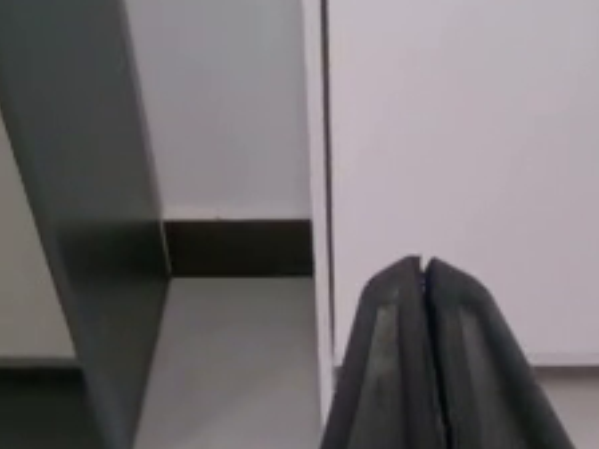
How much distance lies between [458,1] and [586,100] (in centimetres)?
11.7

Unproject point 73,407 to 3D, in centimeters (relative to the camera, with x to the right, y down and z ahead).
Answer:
(-22.2, 18.2, 86.0)

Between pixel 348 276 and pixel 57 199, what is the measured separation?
0.228 metres

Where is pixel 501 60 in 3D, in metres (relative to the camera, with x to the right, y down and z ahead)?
(0.132, -0.106, 0.579)

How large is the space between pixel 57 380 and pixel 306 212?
0.331 meters

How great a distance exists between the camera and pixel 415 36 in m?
0.569

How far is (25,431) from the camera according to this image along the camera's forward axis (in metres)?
0.845

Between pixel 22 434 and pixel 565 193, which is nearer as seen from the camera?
pixel 565 193

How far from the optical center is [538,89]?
0.590m

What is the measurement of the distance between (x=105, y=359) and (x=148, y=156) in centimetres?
26.5

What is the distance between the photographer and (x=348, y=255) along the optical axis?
67.4 cm

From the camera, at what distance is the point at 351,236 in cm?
66.3

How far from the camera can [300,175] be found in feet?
3.209

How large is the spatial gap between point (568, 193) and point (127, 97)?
0.451m

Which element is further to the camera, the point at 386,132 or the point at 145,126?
the point at 145,126

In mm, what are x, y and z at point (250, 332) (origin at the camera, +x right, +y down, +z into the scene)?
(-55, 123, 973)

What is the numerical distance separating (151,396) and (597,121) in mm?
540

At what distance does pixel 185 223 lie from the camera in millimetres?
1023

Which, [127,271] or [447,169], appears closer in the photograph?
[447,169]

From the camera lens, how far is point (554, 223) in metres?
0.656

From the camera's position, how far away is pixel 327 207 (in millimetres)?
655
